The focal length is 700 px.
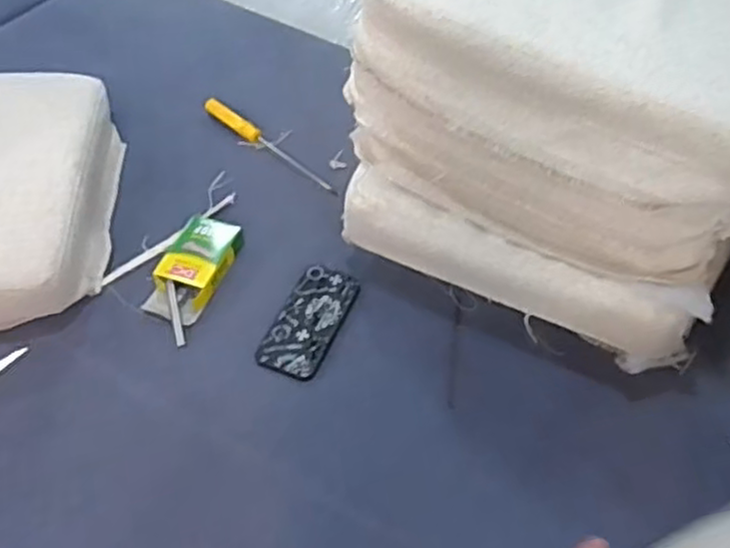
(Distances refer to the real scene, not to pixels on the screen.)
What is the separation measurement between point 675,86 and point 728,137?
0.07 m

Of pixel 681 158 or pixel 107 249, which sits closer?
pixel 681 158

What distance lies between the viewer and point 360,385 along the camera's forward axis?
906 mm

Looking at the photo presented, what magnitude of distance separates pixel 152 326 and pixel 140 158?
323 mm

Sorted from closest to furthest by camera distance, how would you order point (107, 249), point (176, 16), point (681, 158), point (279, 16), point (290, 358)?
point (681, 158) < point (290, 358) < point (107, 249) < point (176, 16) < point (279, 16)

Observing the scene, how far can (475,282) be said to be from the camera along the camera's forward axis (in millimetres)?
864

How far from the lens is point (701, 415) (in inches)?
34.34

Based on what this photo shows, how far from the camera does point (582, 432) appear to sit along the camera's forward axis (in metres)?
0.86

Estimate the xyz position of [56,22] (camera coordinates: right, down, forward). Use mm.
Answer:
(-603, -505, 1401)

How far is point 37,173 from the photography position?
97.3cm

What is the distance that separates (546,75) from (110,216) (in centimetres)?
67.3

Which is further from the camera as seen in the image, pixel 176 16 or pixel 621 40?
pixel 176 16

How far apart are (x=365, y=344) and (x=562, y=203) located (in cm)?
32.1

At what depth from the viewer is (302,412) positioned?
0.89 meters

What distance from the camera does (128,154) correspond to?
3.743 ft

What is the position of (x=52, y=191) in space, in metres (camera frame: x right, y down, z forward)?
(-0.403, -0.115, 0.956)

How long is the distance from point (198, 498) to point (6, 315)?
323mm

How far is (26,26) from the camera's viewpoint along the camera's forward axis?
1.40 meters

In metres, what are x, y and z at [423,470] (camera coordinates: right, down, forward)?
(0.073, 0.223, 0.839)

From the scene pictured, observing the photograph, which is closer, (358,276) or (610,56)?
(610,56)

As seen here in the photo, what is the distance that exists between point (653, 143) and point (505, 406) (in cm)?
37.9

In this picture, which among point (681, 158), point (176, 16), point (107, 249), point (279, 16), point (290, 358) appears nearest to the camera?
point (681, 158)

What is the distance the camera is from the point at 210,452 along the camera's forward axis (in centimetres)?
84.8
